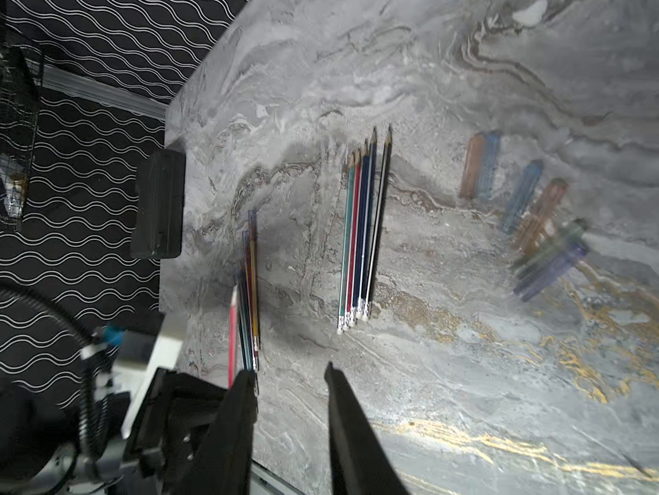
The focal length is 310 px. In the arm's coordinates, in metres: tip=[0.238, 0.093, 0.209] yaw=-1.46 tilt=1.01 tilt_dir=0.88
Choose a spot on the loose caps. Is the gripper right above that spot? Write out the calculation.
Loose caps: pixel (533, 215)
Spot straight below the gripper: (497, 326)
Gap right in the image ≈ 0.029 m
Gap up in the image ≈ 0.073 m
Image right, in the arm's axes = (cos(yaw), sin(yaw)) = (cos(-1.46), sin(-1.46)) = (0.111, -0.994)
Image up, in the arm's axes = (-sin(yaw), cos(yaw)) = (0.994, 0.111)
Move = gap right × image right + gap up × image up = 0.029 × (0.111, -0.994) + 0.073 × (0.994, 0.111) = (0.076, -0.021) m
Goal = tip + move = (0.238, 0.093) + (0.076, -0.021) = (0.314, 0.072) m
Distance to move = √(0.076² + (-0.021)²) = 0.079 m
Lined up (within 0.02 m)? 0.079 ≥ 0.02, so no
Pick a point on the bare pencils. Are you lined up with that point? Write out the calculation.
Bare pencils: pixel (361, 230)
Spot straight below the gripper: (497, 326)
Gap right in the image ≈ -0.120 m
Gap up in the image ≈ 0.079 m
Image right, in the arm's axes = (cos(yaw), sin(yaw)) = (cos(-1.46), sin(-1.46)) = (0.111, -0.994)
Image up, in the arm's axes = (-sin(yaw), cos(yaw)) = (0.994, 0.111)
Move = gap right × image right + gap up × image up = -0.120 × (0.111, -0.994) + 0.079 × (0.994, 0.111) = (0.065, 0.128) m
Goal = tip + move = (0.238, 0.093) + (0.065, 0.128) = (0.303, 0.221) m
Distance to move = √(0.065² + 0.128²) = 0.144 m
Lined up (within 0.02 m)? 0.144 ≥ 0.02, so no
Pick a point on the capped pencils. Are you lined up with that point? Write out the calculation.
Capped pencils: pixel (254, 286)
Spot straight below the gripper: (497, 326)
Gap right in the image ≈ -0.320 m
Gap up in the image ≈ 0.017 m
Image right, in the arm's axes = (cos(yaw), sin(yaw)) = (cos(-1.46), sin(-1.46)) = (0.111, -0.994)
Image up, in the arm's axes = (-sin(yaw), cos(yaw)) = (0.994, 0.111)
Move = gap right × image right + gap up × image up = -0.320 × (0.111, -0.994) + 0.017 × (0.994, 0.111) = (-0.019, 0.320) m
Goal = tip + move = (0.238, 0.093) + (-0.019, 0.320) = (0.219, 0.413) m
Distance to move = √((-0.019)² + 0.320²) = 0.321 m
Lined up (within 0.02 m)? 0.321 ≥ 0.02, so no
